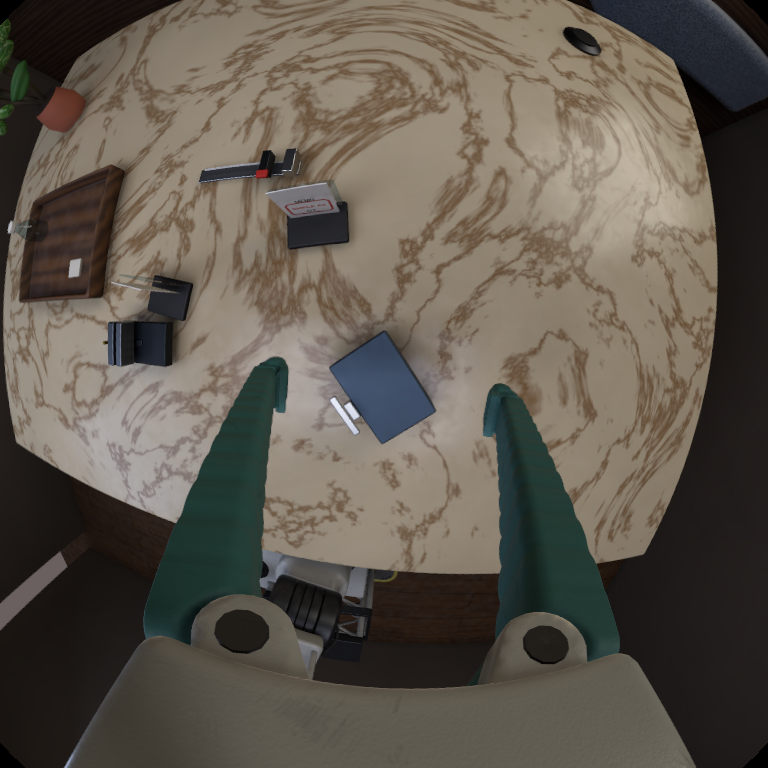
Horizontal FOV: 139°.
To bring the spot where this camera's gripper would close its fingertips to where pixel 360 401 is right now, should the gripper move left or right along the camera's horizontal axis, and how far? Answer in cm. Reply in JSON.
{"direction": "left", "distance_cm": 3.5}

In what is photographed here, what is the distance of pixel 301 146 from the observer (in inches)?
15.69

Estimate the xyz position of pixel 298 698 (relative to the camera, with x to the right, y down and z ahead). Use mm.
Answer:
(-10, 37, 23)

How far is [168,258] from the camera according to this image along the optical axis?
438 mm

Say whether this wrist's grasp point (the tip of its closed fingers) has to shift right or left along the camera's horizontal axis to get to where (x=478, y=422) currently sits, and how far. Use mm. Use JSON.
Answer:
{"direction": "right", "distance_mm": 145}

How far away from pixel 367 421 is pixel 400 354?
0.330 ft

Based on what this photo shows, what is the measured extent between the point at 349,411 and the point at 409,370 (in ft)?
0.312

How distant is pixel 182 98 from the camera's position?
0.365 metres

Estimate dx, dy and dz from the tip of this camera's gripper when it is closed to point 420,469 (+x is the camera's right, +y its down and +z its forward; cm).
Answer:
(5.6, 12.9, 19.5)

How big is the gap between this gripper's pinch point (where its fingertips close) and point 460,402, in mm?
207

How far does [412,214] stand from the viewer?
0.421 m

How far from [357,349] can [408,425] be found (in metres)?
0.123

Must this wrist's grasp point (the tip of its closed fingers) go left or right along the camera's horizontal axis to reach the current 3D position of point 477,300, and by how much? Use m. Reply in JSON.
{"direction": "right", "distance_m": 0.135}

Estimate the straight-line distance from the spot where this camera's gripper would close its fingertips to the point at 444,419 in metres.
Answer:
0.204

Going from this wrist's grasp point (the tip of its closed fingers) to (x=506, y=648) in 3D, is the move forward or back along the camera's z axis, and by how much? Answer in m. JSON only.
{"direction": "back", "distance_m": 0.265}

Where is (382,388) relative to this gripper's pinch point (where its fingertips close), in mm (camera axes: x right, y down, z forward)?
(-5, -3, 114)

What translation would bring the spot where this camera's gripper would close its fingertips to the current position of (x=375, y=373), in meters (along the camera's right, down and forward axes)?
(-0.014, -0.023, 0.110)

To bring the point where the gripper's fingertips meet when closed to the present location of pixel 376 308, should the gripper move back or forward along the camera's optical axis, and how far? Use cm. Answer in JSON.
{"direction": "forward", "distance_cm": 14.7}

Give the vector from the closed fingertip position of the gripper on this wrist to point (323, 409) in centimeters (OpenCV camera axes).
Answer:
(-9.7, 3.0, 17.9)

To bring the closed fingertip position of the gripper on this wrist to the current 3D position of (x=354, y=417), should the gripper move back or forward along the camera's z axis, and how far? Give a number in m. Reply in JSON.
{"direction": "forward", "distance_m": 0.113}
